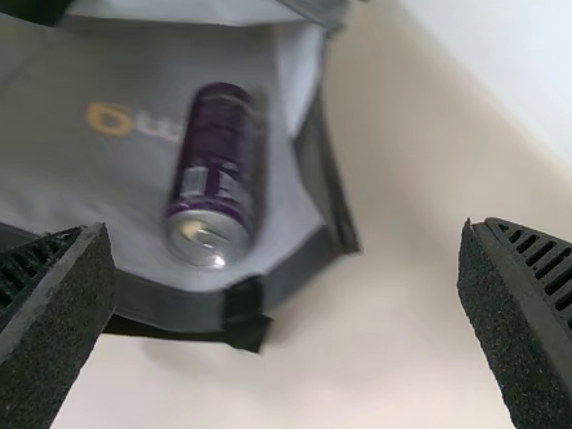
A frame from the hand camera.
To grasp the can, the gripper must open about 0.052 meters.
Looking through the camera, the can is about 0.313 meters away.
